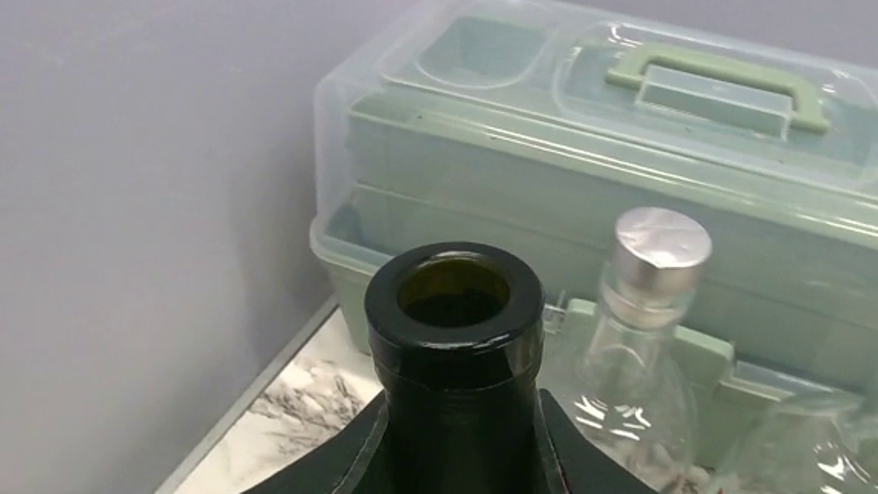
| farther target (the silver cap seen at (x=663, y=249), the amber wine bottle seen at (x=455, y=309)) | The silver cap. |
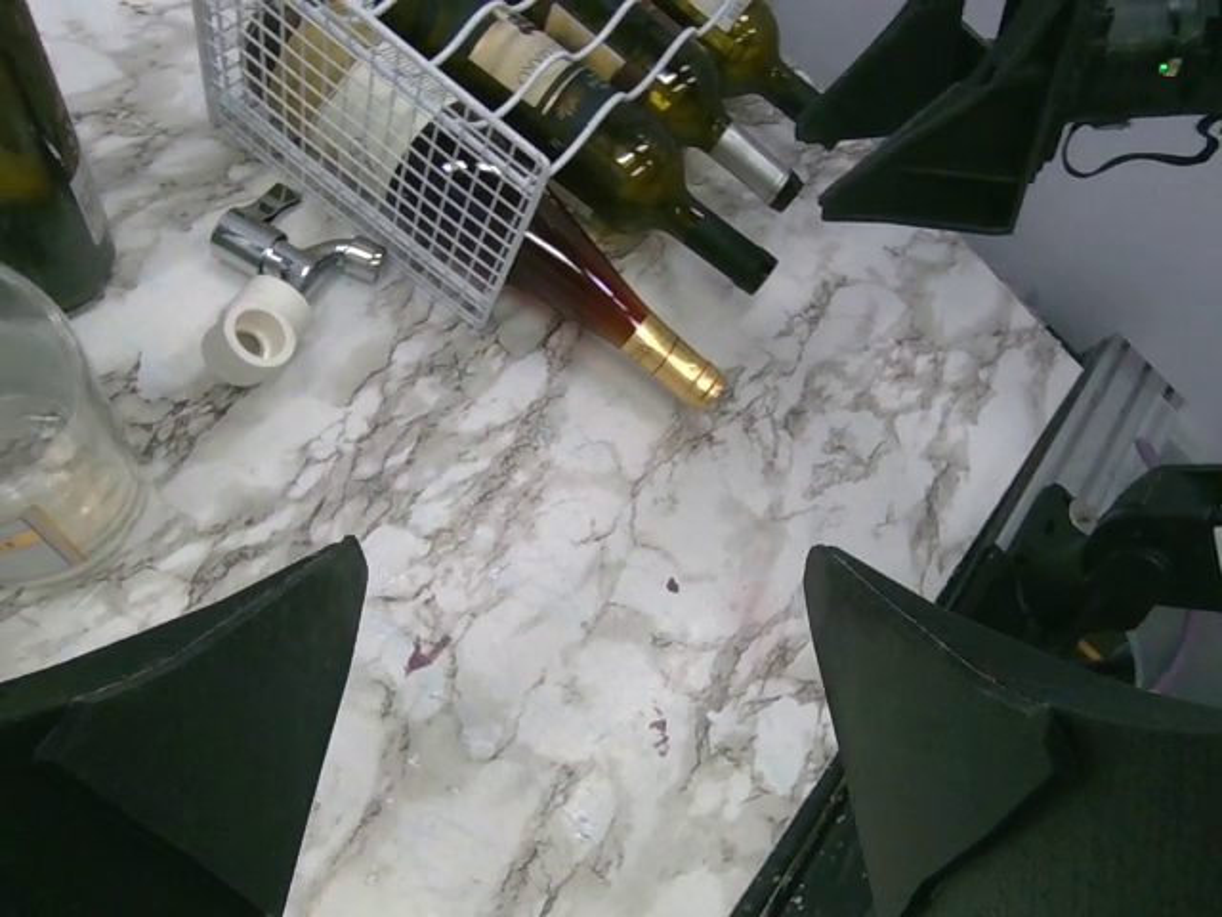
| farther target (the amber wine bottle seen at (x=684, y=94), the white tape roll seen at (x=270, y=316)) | The amber wine bottle. |
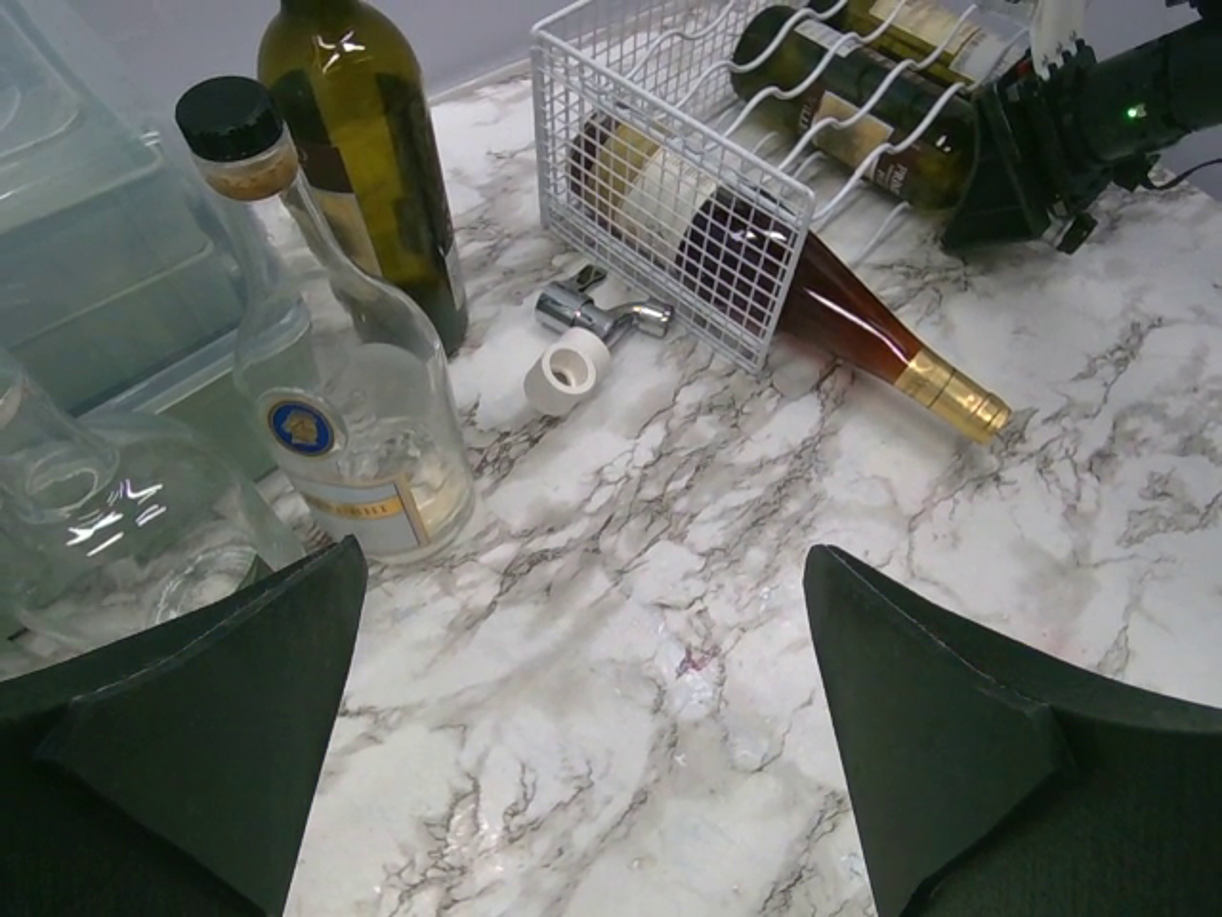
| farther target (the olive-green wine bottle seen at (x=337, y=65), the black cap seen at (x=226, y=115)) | The olive-green wine bottle. |
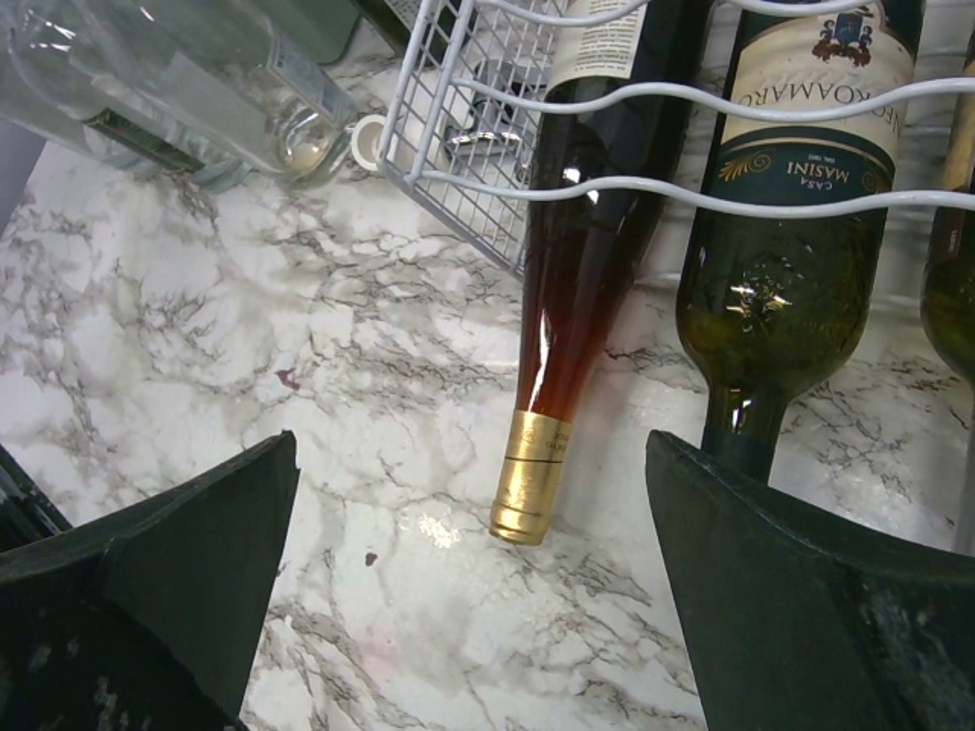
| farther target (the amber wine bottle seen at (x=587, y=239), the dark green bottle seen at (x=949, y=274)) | The amber wine bottle. |
